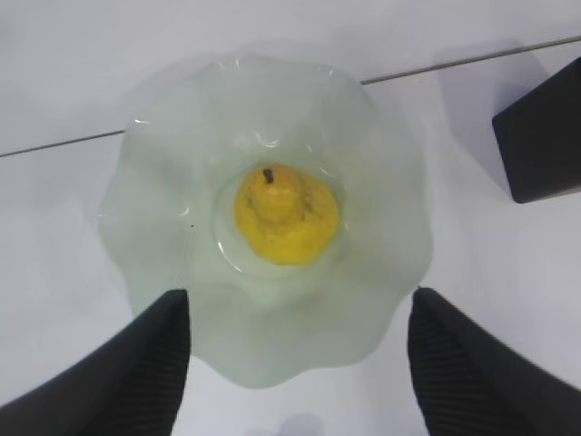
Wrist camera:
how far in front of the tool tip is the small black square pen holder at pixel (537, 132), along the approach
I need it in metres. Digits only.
0.208
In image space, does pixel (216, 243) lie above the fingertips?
yes
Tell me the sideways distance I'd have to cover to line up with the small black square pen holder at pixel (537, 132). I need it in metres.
0.167 right
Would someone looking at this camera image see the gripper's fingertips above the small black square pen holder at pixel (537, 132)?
no
